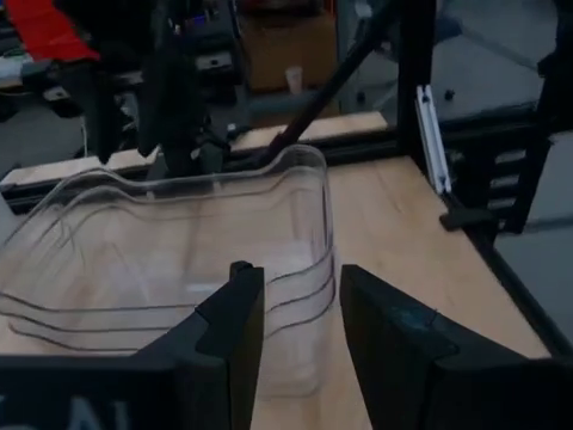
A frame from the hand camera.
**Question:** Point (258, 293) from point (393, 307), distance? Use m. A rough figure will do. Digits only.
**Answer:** 0.03

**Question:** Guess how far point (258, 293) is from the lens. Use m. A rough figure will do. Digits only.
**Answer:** 0.09

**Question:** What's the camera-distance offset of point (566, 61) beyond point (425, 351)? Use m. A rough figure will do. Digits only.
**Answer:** 0.51

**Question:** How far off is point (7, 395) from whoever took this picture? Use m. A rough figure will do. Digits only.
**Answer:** 0.03

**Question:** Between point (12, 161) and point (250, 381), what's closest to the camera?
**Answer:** point (250, 381)

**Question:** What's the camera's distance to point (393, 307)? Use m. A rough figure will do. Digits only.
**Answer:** 0.08

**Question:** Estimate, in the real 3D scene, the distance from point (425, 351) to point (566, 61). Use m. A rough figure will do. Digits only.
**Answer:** 0.68

